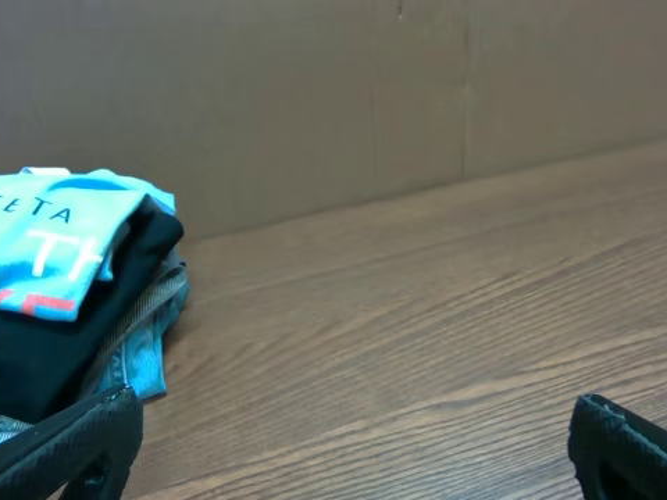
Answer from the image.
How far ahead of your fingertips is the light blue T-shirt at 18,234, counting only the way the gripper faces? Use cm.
19.2
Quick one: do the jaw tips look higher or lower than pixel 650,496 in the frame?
higher
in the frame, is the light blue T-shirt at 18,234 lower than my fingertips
no
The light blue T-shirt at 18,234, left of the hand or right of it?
left
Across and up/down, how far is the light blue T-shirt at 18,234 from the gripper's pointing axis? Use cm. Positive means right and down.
(-21.9, 4.5)
